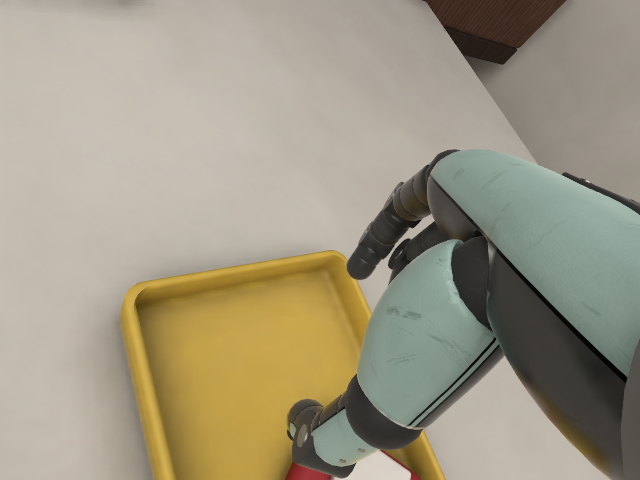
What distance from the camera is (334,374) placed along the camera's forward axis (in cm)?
39.1

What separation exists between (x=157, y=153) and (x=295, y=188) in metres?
0.163

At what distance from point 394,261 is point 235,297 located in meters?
0.237

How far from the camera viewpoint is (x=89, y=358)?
12.21 inches

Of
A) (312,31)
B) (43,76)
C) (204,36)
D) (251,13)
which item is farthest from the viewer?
(312,31)

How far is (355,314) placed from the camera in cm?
41.7

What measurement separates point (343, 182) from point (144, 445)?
38.1cm

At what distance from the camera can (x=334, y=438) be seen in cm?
11.6

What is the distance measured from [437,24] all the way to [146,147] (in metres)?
0.899

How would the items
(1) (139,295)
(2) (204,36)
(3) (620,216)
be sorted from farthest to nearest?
(2) (204,36), (1) (139,295), (3) (620,216)

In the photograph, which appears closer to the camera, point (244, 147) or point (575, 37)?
point (244, 147)

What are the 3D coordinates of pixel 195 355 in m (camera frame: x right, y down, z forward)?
(-0.105, 0.097, 0.338)

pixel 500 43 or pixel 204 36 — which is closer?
pixel 204 36

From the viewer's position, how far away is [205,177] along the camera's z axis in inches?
17.61

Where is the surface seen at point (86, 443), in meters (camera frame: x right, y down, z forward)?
(-0.165, 0.144, 0.284)

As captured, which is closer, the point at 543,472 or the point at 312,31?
the point at 543,472

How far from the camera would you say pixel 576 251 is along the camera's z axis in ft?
0.214

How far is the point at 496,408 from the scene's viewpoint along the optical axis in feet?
1.579

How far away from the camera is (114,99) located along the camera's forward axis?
44.1 centimetres

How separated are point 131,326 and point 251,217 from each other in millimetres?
189

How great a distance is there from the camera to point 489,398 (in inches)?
19.06

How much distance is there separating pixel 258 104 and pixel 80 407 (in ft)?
1.348

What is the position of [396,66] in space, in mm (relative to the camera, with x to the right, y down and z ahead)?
(153, -347, 805)
